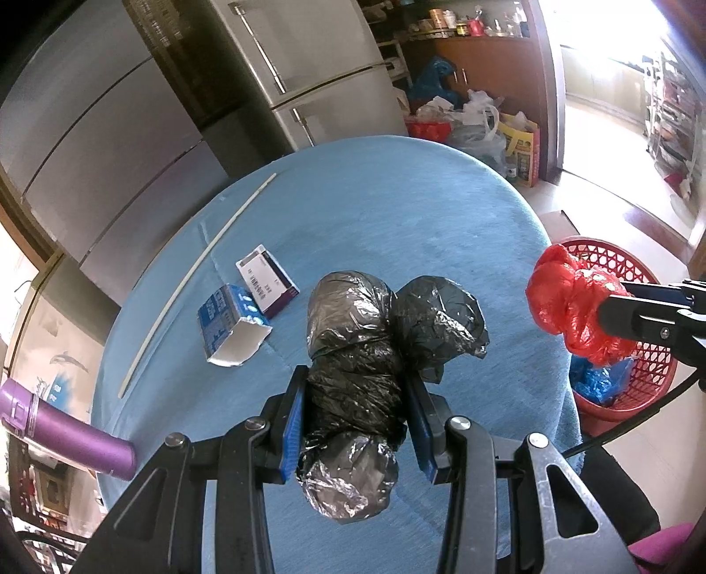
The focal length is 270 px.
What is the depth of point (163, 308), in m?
0.40
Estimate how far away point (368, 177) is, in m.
0.40
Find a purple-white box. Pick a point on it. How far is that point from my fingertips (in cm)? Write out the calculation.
Where the fingertips would meet: pixel (352, 373), depth ≈ 13.1 cm
Purple-white box: pixel (267, 283), depth ≈ 29.9 cm
Ahead = object depth - fingertip depth = 29.9 - 13.1 = 16.8 cm
Right of the fingertips ≈ -9.7 cm
Down from the fingertips ≈ -5.7 cm
Straight-line distance = sqrt(ahead^2 + right^2 + down^2) = sqrt(16.8^2 + (-9.7)^2 + (-5.7)^2) = 20.2 cm
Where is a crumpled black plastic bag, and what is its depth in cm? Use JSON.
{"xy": [366, 353], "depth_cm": 10.5}
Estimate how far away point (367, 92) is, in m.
0.79
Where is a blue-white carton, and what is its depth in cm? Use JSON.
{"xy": [232, 327], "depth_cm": 24.3}
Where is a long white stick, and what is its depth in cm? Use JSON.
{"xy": [193, 269], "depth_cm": 42.9}
